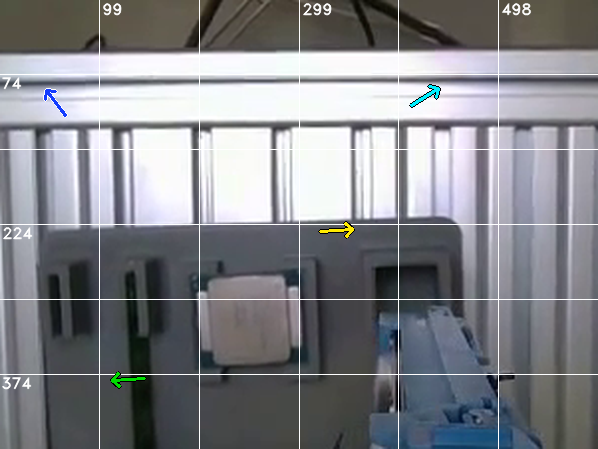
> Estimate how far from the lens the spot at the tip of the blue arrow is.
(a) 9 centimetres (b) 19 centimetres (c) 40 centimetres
c
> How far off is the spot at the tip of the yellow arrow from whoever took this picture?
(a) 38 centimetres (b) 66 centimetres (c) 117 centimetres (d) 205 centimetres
a
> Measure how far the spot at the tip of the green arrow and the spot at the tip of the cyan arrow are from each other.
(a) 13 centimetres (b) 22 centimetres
b
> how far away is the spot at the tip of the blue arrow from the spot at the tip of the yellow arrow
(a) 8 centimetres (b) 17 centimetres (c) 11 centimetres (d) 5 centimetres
b
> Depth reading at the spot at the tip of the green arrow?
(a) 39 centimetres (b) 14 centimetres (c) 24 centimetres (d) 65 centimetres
a
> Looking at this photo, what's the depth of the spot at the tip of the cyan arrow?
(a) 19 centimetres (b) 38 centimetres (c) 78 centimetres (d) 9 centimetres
b
